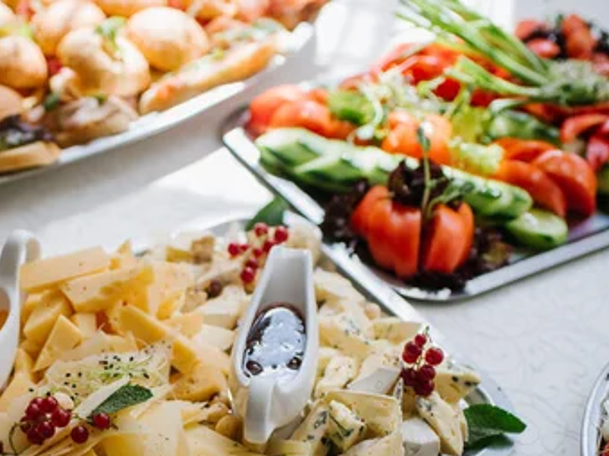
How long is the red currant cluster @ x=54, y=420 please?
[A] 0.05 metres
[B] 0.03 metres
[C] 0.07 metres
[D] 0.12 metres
[A] 0.05 metres

